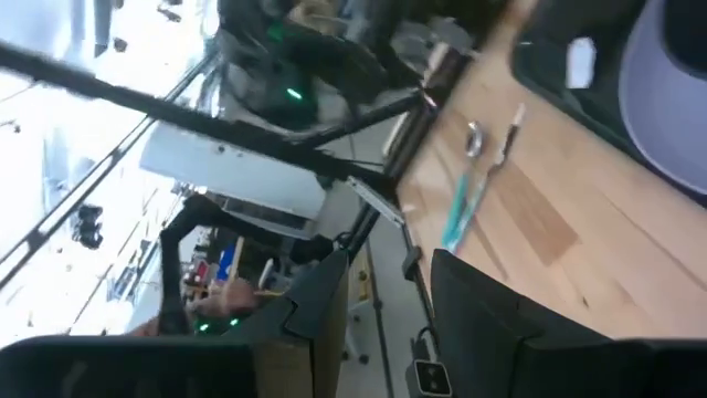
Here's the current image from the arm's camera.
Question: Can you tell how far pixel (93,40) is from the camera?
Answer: 320 centimetres.

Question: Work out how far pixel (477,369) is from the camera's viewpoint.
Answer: 7 centimetres.

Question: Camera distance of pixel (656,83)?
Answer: 28 centimetres.

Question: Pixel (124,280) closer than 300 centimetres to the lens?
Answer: No.

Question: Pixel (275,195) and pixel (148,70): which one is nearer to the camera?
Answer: Pixel (148,70).

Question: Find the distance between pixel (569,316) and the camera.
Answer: 33 centimetres.

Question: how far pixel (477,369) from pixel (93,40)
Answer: 419 centimetres.

